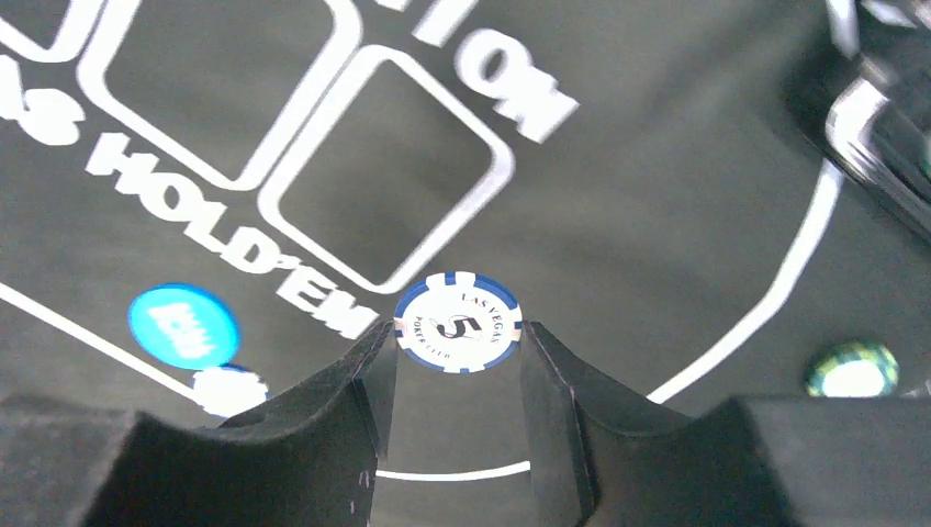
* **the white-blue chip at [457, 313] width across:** 3.9 centimetres
